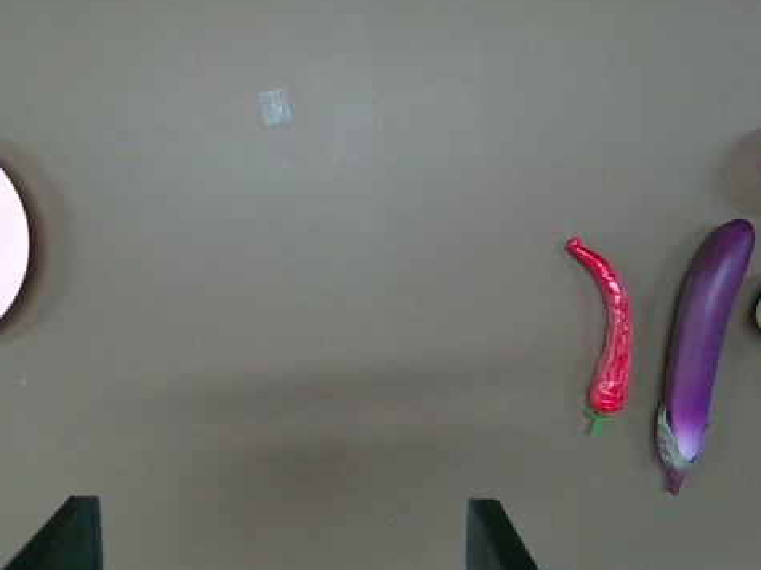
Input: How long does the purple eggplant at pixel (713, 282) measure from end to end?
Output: Approximately 22.5 cm.
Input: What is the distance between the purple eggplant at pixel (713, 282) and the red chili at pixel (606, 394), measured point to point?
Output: My estimate is 13.0 cm.
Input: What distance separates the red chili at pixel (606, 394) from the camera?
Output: Around 54.4 cm.
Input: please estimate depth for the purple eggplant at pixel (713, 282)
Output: Close to 52.1 cm.
